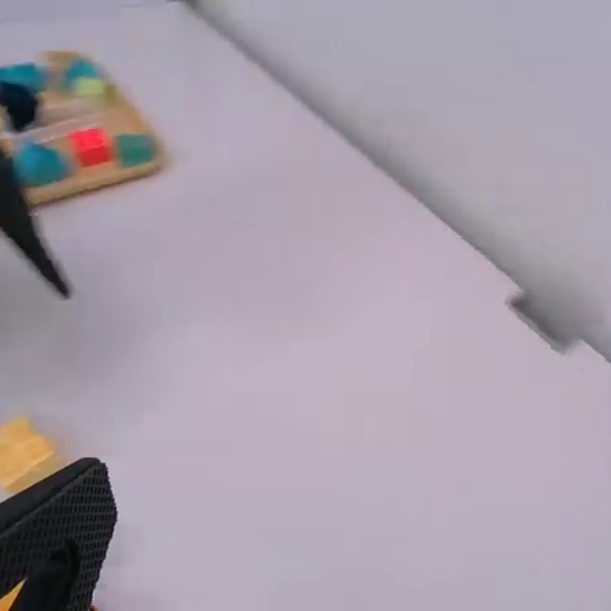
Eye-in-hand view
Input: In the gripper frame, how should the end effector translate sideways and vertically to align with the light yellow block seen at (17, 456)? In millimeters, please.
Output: Left: 210 millimeters, down: 157 millimeters.
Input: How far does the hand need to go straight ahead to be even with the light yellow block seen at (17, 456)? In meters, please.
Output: 0.171 meters.
